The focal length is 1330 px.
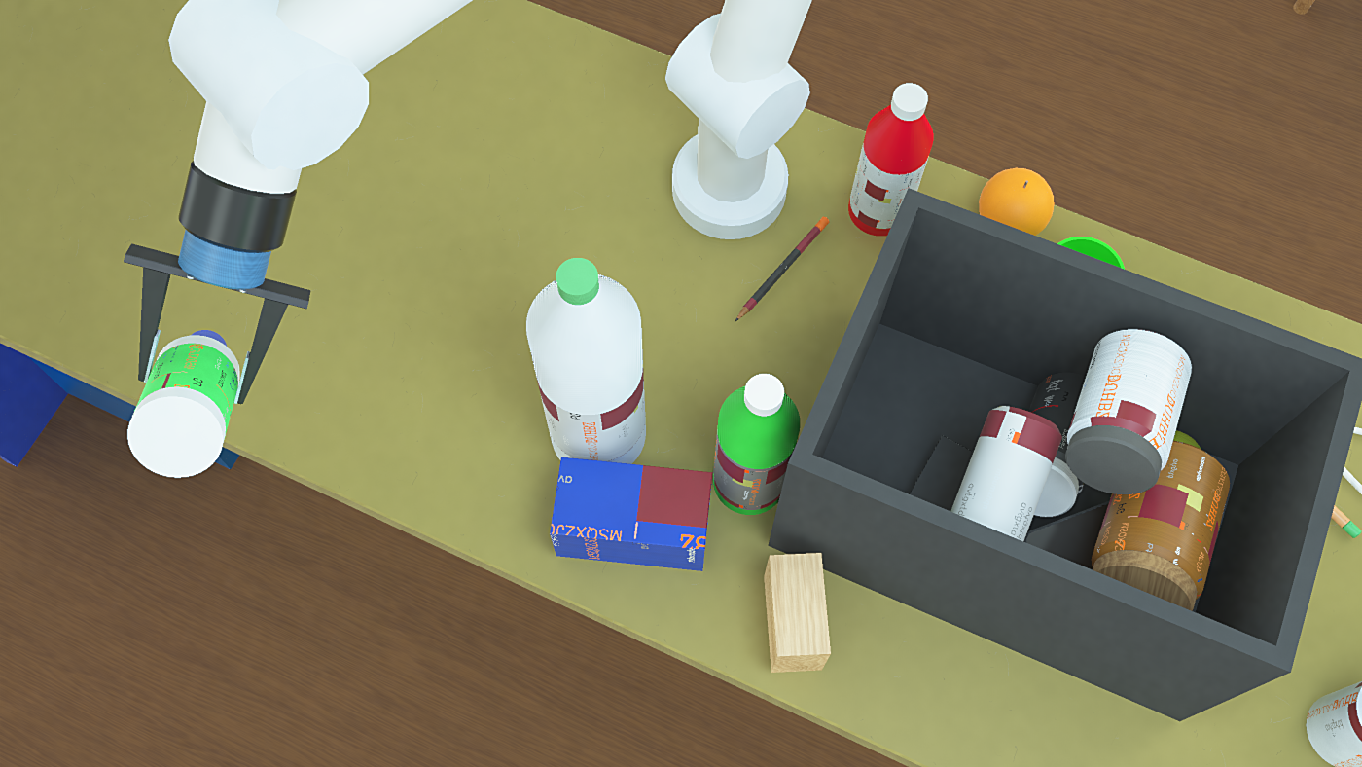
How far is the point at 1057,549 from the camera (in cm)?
110.7

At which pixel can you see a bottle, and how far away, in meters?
[589,364], 0.994 meters

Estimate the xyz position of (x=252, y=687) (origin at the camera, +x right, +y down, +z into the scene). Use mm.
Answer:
(-657, 466, 2037)

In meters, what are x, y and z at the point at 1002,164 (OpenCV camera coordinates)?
(0.584, -0.399, 2.416)

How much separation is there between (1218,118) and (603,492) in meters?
1.793

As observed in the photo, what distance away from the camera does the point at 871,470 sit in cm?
121.6

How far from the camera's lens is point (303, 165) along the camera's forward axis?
87.2cm

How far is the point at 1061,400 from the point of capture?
3.817 ft

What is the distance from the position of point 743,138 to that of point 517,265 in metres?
0.282

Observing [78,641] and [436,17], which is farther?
[78,641]

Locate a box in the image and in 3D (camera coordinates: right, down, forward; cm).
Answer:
[631,514], at (-4.2, 11.1, 112.7)

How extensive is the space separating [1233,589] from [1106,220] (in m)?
1.398

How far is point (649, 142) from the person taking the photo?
135.6cm

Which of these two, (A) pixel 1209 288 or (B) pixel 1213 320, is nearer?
(B) pixel 1213 320

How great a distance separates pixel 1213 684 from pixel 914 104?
53.1cm

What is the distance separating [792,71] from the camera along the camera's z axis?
3.739 ft

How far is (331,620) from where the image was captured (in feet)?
6.820

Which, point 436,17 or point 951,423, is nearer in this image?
point 436,17

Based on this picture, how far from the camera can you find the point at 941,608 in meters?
1.138
